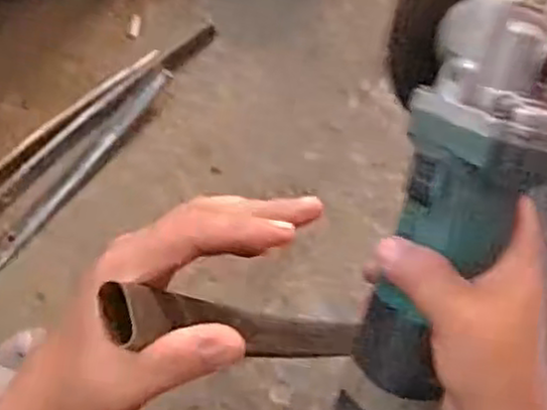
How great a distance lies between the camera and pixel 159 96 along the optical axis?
1.144 meters

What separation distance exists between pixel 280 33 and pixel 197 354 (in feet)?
3.155

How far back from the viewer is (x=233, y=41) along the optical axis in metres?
1.192

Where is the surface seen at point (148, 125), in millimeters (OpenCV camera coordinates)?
(-192, -120, 1137)

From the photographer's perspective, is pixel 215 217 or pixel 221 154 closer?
pixel 215 217

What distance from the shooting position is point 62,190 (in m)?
1.098

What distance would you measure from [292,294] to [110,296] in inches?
29.68

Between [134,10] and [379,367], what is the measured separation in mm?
958

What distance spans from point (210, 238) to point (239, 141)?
2.660 feet

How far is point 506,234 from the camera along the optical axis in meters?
0.377

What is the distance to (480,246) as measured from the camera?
1.203 ft

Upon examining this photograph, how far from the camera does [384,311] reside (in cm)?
40.9

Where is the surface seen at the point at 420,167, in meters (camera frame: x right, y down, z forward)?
(0.076, -0.019, 0.375)

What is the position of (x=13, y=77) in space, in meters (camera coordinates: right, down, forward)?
(-0.428, -0.208, 1.232)

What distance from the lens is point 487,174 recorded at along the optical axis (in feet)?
1.159

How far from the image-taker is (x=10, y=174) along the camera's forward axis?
3.538ft

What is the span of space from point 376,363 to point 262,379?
59.5cm

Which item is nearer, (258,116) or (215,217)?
(215,217)

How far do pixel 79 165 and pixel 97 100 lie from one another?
10.6 cm

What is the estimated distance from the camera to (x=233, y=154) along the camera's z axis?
44.67 inches
